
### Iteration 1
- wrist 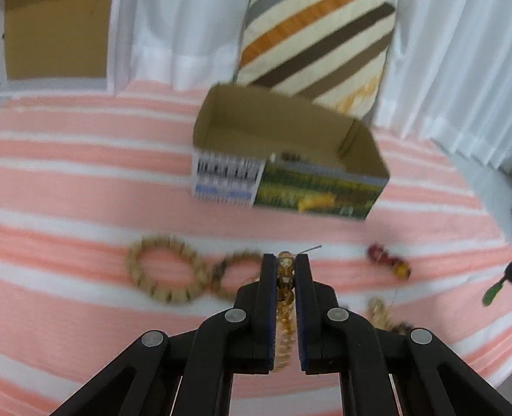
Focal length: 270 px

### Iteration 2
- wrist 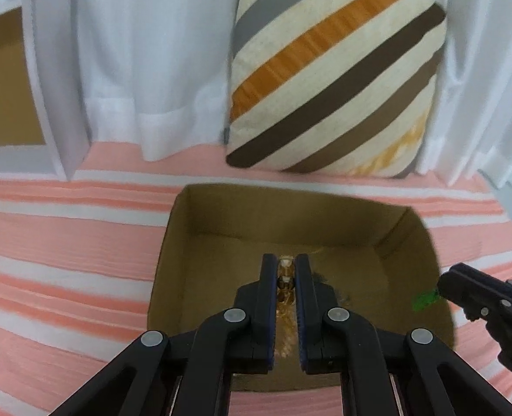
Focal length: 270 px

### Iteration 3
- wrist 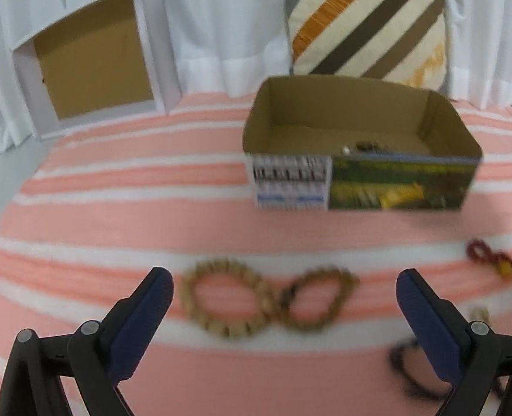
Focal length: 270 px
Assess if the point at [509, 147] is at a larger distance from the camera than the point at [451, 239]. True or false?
True.

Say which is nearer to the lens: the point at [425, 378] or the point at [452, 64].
The point at [425, 378].

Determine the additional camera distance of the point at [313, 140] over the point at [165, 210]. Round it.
8 centimeters.

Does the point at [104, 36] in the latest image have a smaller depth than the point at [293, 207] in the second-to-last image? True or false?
False.

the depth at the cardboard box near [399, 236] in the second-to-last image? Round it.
33 centimeters.

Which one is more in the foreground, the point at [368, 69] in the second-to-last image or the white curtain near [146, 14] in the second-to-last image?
The white curtain near [146, 14] in the second-to-last image.

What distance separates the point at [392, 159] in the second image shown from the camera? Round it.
45 centimeters.

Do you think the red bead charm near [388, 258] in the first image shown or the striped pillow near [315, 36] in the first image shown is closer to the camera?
The red bead charm.

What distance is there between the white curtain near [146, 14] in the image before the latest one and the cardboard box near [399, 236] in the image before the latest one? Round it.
48 centimeters.

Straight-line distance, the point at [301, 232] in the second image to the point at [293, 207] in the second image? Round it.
5 centimeters.

